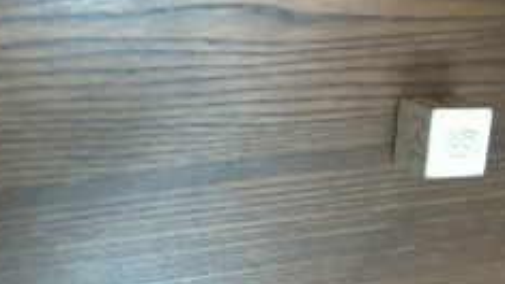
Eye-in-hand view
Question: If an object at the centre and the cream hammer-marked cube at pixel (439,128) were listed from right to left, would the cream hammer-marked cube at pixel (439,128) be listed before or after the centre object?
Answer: before

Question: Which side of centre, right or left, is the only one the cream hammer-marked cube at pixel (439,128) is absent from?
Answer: left

